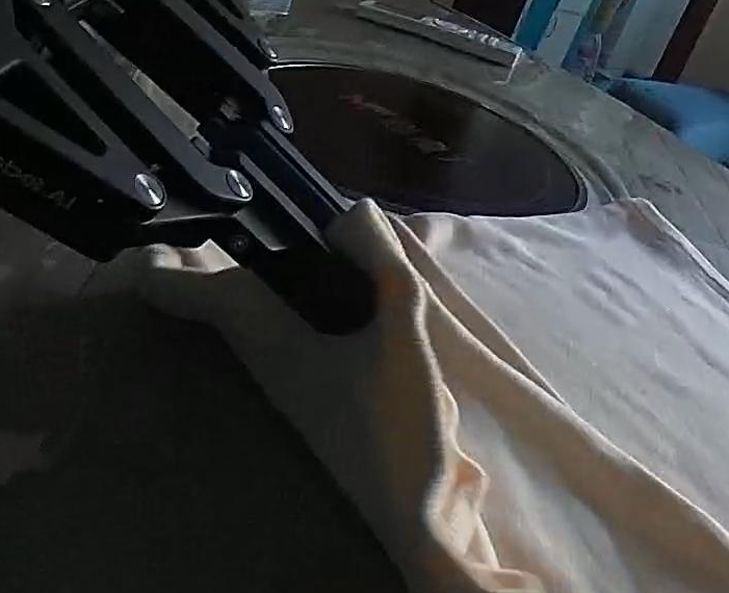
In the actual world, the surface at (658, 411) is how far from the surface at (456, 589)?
~17.4 centimetres
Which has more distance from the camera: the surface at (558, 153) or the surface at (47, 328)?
the surface at (558, 153)
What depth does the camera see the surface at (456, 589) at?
~13.3 centimetres
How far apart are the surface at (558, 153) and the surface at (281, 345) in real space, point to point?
~36.6 centimetres
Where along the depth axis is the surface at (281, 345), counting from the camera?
~21.9 centimetres
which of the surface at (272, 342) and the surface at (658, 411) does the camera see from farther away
the surface at (658, 411)
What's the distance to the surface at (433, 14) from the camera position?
~81.5 centimetres
